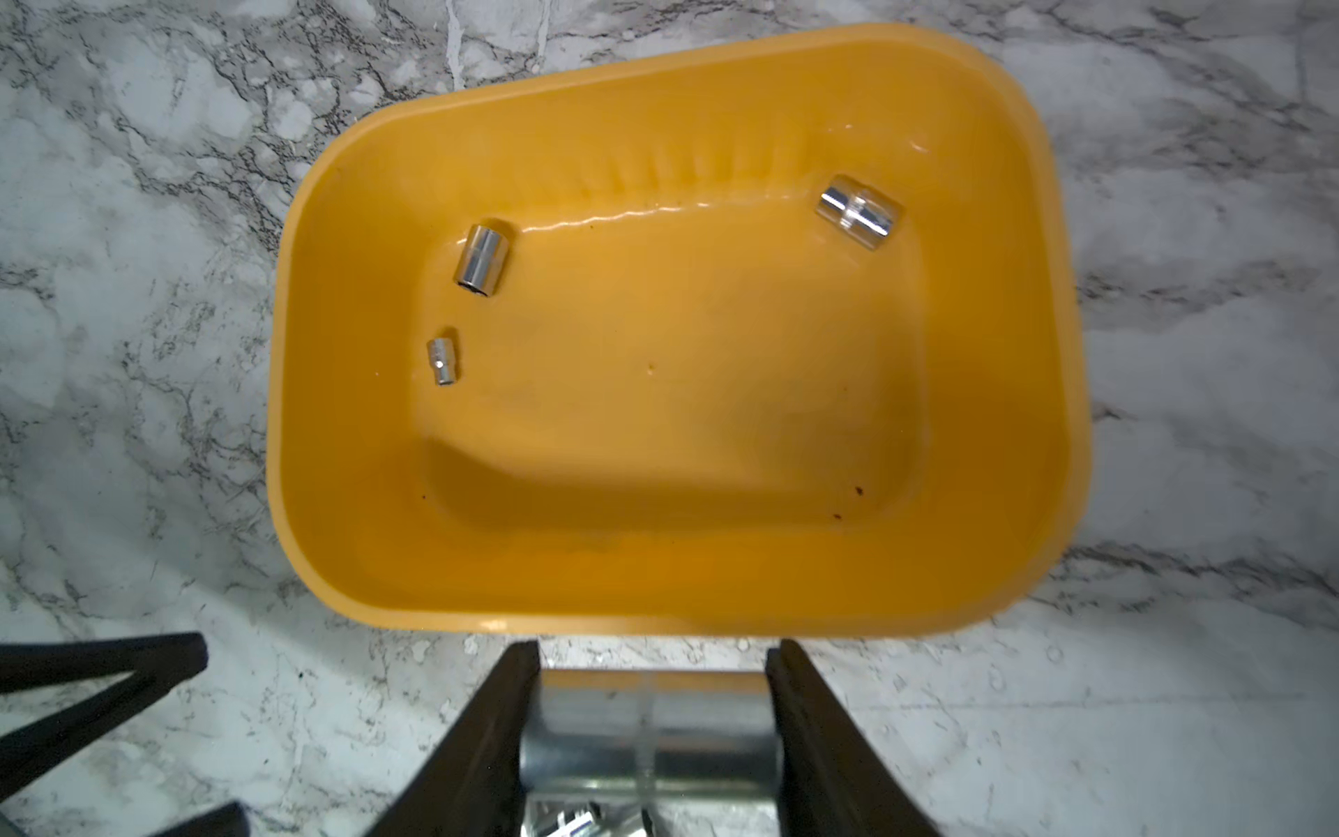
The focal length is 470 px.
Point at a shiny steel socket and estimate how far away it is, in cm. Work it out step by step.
Position in the image: (853, 204)
Edges: (827, 187), (890, 232)
Apparent size = √((890 − 827)² + (232 − 187)²) = 77 px
Physical size ≈ 3.0 cm
Distance from the camera = focal length × physical size / apparent size = 470 × 3.0 / 77 = 18.3 cm
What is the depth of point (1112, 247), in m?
0.183
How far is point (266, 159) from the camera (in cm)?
25.2
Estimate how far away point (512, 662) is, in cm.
8.6
